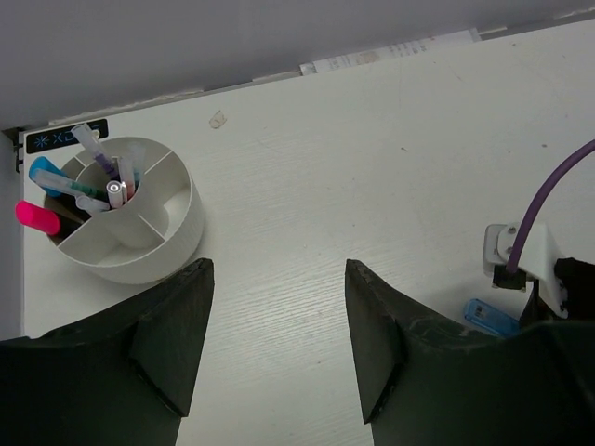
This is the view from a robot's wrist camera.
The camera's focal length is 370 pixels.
### Of the point at (535, 66) and the point at (224, 378), which one is farther from the camera?
The point at (535, 66)

### Depth of the point at (442, 335) from the viewer?
7 centimetres

### What is the direct line distance between the point at (535, 66) and the point at (442, 335)?
69 centimetres

### i need the depth for the point at (170, 52)
50 centimetres

